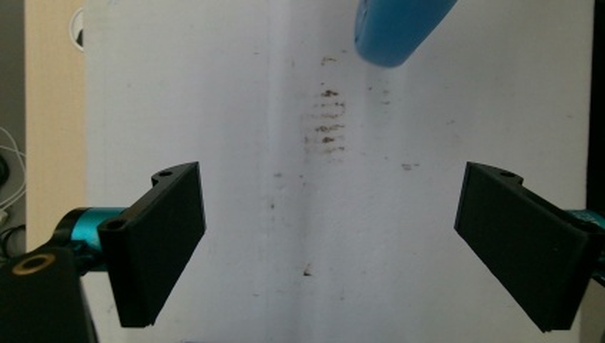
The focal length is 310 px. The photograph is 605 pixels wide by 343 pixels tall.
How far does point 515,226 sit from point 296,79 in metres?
0.260

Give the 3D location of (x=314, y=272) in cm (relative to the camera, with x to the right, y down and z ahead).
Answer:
(1.2, 10.1, 31.1)

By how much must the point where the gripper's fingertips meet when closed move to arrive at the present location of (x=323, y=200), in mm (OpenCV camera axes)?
(11, 22, 195)

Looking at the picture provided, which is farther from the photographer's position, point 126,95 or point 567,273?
point 126,95

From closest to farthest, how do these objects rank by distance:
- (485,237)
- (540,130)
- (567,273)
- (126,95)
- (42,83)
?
(567,273) → (485,237) → (540,130) → (126,95) → (42,83)

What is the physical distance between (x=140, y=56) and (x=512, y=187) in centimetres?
35.6

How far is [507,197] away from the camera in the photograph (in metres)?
0.084

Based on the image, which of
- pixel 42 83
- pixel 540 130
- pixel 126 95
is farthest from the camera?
pixel 42 83

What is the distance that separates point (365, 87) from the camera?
302 mm

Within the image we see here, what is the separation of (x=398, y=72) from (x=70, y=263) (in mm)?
298

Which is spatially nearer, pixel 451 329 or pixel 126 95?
pixel 451 329

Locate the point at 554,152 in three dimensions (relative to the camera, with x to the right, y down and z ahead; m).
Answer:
(0.235, -0.018, 0.287)

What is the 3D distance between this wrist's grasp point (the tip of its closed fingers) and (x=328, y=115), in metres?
0.204

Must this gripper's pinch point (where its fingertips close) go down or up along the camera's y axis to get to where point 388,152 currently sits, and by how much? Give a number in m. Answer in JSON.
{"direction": "up", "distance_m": 0.026}

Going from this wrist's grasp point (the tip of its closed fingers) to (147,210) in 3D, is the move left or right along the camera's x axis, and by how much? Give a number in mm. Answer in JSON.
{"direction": "left", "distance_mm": 46}

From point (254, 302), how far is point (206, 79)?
0.234 metres

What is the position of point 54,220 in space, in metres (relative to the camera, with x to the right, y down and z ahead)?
(-0.284, 0.056, 0.352)

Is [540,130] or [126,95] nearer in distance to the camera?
[540,130]

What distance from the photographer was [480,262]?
11.61 inches

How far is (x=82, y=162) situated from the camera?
0.346m

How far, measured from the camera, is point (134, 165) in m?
0.328

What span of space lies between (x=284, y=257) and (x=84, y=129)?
0.839 feet

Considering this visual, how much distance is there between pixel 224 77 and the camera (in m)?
0.316

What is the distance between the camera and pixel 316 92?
307 mm

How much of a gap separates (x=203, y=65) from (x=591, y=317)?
0.448 metres

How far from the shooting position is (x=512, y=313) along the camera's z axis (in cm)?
29.3

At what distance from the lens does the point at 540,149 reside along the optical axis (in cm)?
28.8
